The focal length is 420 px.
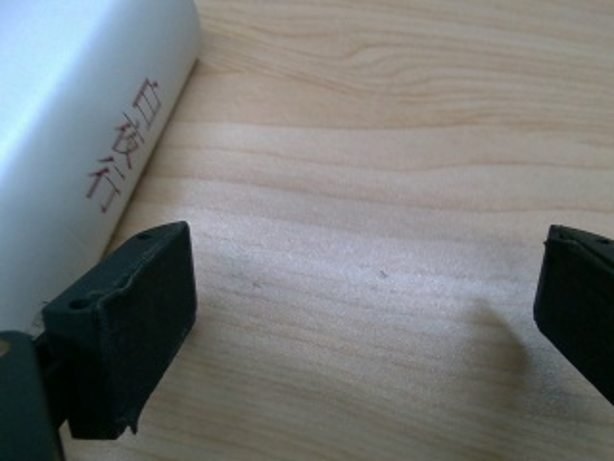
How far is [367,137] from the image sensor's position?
13.1 cm

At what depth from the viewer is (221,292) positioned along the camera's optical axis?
10.9cm

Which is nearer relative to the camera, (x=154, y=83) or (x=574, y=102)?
(x=154, y=83)

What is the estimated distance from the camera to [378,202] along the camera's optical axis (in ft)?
0.396

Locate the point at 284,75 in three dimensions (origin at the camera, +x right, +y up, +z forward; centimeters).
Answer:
(-0.7, 5.3, 14.3)

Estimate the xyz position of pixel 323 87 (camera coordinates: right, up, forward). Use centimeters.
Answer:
(0.6, 4.8, 14.1)

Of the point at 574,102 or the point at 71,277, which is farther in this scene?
the point at 574,102

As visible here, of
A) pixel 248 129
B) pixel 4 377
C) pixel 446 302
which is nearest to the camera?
pixel 4 377

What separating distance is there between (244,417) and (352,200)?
64 millimetres

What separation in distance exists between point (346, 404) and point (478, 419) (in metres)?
0.031

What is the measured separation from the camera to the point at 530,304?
0.352 ft

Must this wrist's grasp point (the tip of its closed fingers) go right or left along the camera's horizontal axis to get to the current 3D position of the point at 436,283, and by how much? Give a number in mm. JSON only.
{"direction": "right", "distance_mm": 20}

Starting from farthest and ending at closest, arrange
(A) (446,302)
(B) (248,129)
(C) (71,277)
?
(B) (248,129), (A) (446,302), (C) (71,277)

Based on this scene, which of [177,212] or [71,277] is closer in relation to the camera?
[71,277]

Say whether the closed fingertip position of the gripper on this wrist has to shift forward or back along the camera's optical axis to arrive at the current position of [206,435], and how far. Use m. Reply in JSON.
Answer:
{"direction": "back", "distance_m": 0.018}

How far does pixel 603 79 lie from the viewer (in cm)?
14.5

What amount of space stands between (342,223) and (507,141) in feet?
0.205

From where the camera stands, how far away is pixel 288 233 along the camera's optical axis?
11.6cm

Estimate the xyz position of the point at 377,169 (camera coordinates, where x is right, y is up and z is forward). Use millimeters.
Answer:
(21, 18, 126)

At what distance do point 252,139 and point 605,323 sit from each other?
4.03 inches

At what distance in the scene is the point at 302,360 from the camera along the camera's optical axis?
0.101 m

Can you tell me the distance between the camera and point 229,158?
0.127 m

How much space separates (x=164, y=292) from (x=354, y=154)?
7.3 centimetres

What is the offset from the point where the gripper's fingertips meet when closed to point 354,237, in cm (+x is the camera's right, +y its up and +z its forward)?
(-0.2, 0.7, 0.4)

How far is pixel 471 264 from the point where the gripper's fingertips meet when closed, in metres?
0.031

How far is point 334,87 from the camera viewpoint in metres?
0.141
